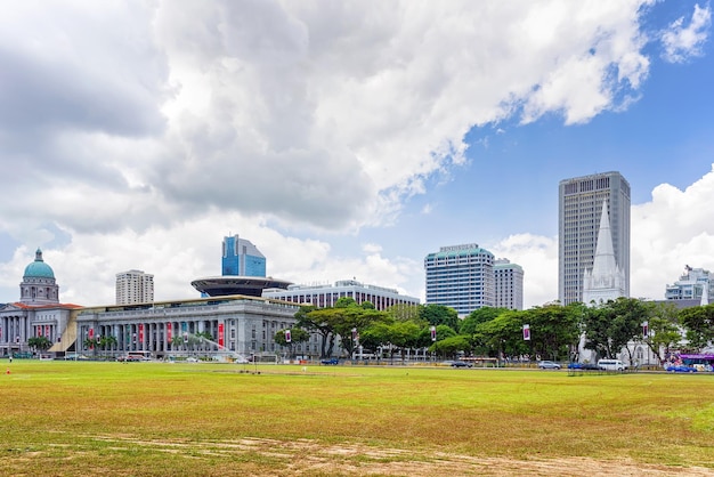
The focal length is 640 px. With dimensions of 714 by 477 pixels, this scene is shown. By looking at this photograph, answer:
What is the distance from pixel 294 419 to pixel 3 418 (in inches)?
520

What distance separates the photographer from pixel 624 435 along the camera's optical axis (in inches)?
996

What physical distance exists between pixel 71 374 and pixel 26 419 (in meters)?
51.9

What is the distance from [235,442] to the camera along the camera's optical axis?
73.0 feet

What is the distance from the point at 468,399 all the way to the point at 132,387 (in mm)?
27096

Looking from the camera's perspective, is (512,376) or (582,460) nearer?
(582,460)

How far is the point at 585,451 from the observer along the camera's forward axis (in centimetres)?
2159

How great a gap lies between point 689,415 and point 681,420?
2.23 m

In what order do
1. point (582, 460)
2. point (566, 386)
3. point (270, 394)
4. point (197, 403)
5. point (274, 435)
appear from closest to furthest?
point (582, 460)
point (274, 435)
point (197, 403)
point (270, 394)
point (566, 386)

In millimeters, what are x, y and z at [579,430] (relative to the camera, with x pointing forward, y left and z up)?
(26469, -9284, -8002)

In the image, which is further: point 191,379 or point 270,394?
point 191,379

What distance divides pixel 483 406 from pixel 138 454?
821 inches

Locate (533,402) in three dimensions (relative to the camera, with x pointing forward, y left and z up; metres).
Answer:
(38.34, -10.63, -9.87)

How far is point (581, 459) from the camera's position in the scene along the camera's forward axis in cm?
2005

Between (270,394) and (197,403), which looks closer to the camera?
(197,403)

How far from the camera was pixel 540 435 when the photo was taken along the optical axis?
25016 mm

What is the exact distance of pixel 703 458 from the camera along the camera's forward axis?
2028 cm

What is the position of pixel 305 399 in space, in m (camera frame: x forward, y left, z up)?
(38.78, 3.17, -9.85)

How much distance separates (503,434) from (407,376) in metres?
48.5

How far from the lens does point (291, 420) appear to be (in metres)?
28.6

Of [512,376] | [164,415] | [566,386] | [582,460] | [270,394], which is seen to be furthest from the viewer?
[512,376]

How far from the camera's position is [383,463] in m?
18.6

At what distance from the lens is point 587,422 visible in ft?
95.7
